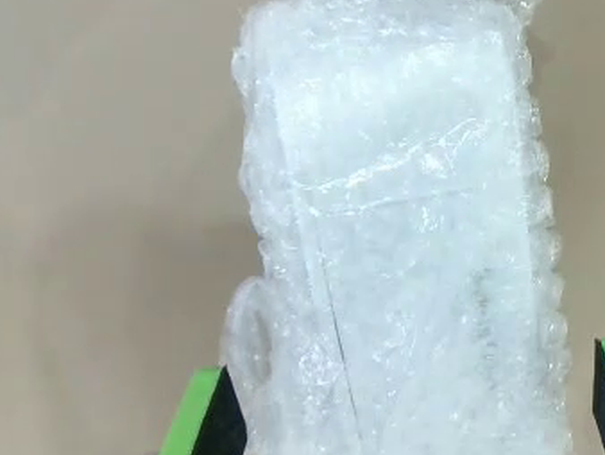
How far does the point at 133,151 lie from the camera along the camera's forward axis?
21.7 centimetres

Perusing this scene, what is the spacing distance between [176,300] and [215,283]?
0.018 m

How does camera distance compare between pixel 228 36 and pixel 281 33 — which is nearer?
pixel 281 33

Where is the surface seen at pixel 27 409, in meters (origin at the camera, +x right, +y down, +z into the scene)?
(-0.126, 0.082, 0.269)

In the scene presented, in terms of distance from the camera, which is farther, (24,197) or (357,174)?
(24,197)

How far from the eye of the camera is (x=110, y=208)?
22.6 centimetres

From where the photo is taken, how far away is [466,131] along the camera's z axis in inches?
4.57

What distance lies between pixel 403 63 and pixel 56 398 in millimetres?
221

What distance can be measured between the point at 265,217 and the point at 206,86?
0.089 metres

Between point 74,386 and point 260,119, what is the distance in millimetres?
183

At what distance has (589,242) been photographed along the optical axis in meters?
0.197

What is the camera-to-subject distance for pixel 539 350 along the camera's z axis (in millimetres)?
131

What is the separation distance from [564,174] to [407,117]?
99mm

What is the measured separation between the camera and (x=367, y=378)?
13.3cm

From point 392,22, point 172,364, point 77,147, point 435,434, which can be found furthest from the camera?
point 172,364

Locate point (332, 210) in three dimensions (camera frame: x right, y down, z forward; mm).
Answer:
(5, -3, 122)

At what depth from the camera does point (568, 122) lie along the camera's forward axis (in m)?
0.186

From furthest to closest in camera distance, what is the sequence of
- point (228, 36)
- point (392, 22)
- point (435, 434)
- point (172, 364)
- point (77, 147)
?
point (172, 364) → point (77, 147) → point (228, 36) → point (435, 434) → point (392, 22)

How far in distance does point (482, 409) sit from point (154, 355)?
0.146m

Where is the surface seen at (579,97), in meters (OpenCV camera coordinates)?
(0.084, -0.039, 0.183)

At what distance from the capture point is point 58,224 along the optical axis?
0.765ft

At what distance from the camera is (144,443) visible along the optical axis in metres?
0.261

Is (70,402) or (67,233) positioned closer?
(67,233)
